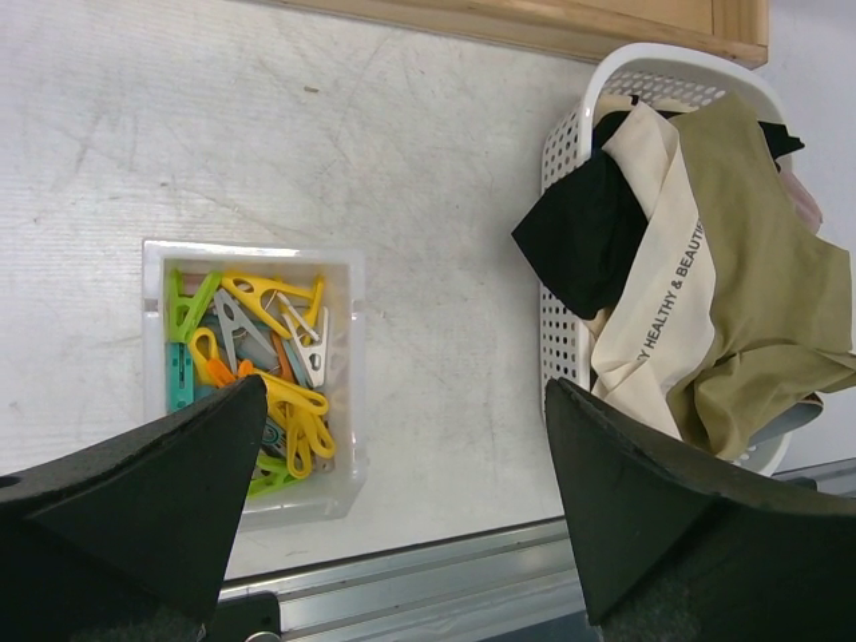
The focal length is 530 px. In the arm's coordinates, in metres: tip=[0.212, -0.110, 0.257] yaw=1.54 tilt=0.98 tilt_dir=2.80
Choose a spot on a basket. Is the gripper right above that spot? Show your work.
Basket: pixel (652, 72)
Going straight down, the gripper lands at: (285, 358)
Error right in the image ≈ 0.269 m
Error up in the image ≈ 0.223 m
Image right, in the arm's axes = (cos(yaw), sin(yaw)) = (cos(1.54), sin(1.54)) = (0.031, 1.000)
Image up, in the arm's axes = (-sin(yaw), cos(yaw)) = (-1.000, 0.031)
Move = error right × image right + error up × image up = 0.269 × (0.031, 1.000) + 0.223 × (-1.000, 0.031) = (-0.215, 0.276) m
Goal = tip + move = (0.212, -0.110) + (-0.215, 0.276) = (-0.003, 0.166) m
Length of the move = √((-0.215)² + 0.276²) = 0.350 m
Lined up (within 0.02 m)? 0.350 ≥ 0.02, so no
